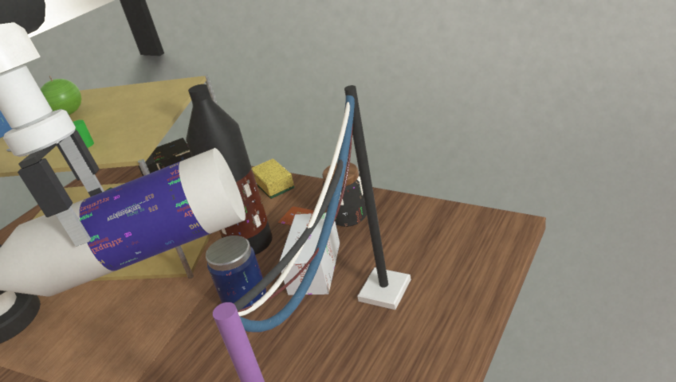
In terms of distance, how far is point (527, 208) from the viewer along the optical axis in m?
1.98

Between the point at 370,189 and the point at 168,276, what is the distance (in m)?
0.44

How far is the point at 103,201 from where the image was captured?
1.991 ft

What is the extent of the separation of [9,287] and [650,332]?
148.4 centimetres

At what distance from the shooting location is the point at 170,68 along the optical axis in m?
3.86

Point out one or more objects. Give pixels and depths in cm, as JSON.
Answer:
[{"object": "sponge", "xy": [273, 178], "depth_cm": 114.7}]

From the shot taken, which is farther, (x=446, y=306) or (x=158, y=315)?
(x=158, y=315)

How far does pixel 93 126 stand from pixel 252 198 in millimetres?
316

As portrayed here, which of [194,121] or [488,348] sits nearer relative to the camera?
[488,348]

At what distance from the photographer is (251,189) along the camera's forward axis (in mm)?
958

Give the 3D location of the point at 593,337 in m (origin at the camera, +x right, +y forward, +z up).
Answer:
(0.678, 1.500, -0.388)

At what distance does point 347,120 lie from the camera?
692mm

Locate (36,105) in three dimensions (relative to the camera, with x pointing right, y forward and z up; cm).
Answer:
(-30.3, 56.7, 8.6)

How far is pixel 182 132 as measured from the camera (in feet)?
9.79

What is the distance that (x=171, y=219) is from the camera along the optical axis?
598 mm

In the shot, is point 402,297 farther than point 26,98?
Yes

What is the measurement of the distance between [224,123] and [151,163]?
1.504ft

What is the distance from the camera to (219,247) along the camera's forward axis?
2.868ft
